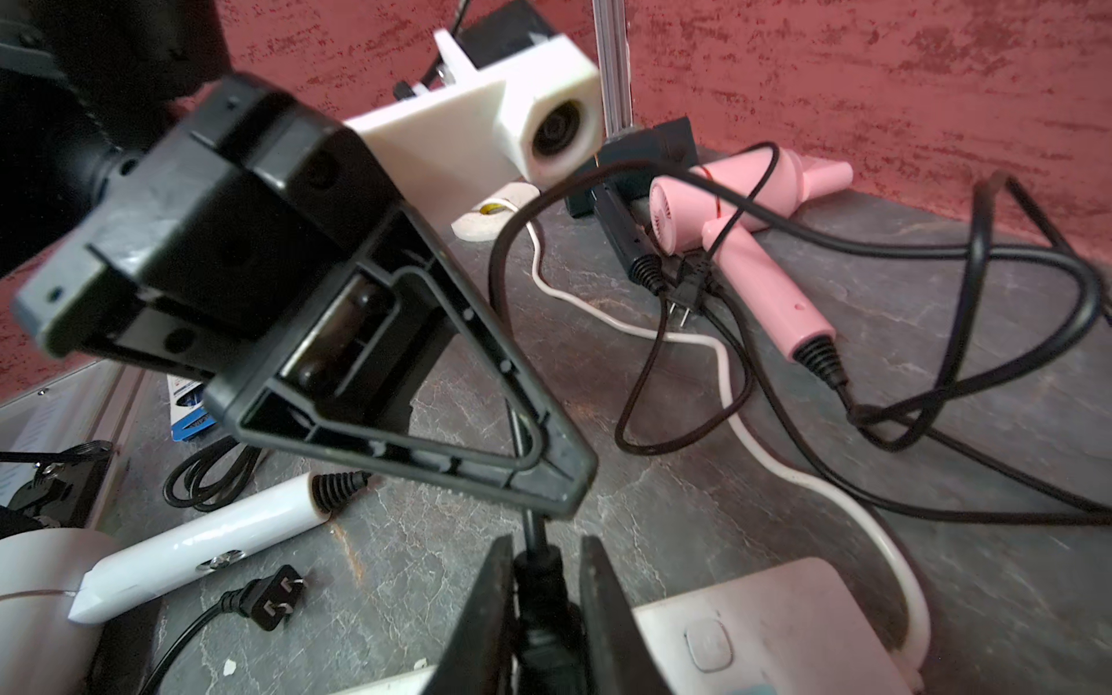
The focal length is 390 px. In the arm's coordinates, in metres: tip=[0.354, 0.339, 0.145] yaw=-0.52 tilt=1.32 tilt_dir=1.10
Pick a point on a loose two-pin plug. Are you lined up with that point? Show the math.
Loose two-pin plug: at (271, 601)
Where the gripper would land if lowered vertically: (551, 563)
Error right in the image ≈ -0.185 m
Error up in the image ≈ 0.036 m (measured in the arm's xy plane; from this camera angle, the point appears below the landing spot)
Image right, in the arm's axes = (cos(yaw), sin(yaw)) = (cos(-0.52), sin(-0.52)) = (0.868, -0.497)
Image up, in the arm's axes = (-sin(yaw), cos(yaw)) = (0.497, 0.868)
Move = error right × image right + error up × image up = -0.185 × (0.868, -0.497) + 0.036 × (0.497, 0.868) = (-0.143, 0.123) m
New position = tip + move = (0.354, 0.339) + (-0.143, 0.123) = (0.211, 0.462) m
Distance to move = √((-0.143)² + 0.123²) = 0.189 m
Lined up (within 0.02 m)? 0.189 ≥ 0.02, so no
